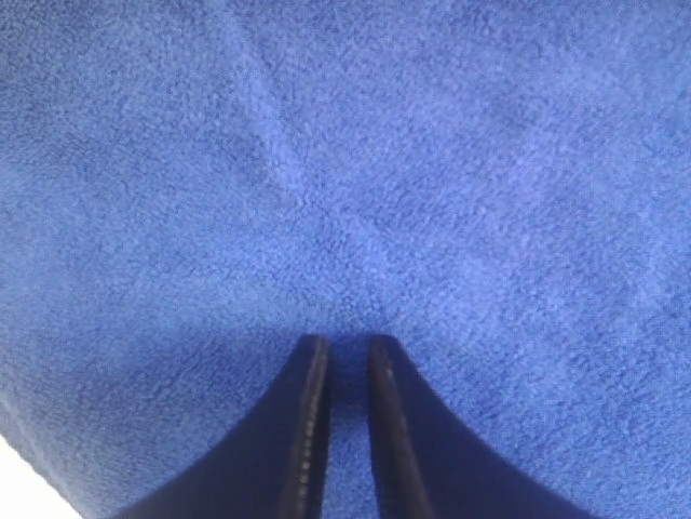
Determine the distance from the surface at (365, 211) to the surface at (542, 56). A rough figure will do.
5 cm
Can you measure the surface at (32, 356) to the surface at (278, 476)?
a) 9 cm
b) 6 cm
a)
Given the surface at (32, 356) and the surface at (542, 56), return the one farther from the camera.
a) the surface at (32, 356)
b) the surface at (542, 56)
a)
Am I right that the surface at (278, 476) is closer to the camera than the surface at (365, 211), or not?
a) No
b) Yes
b)
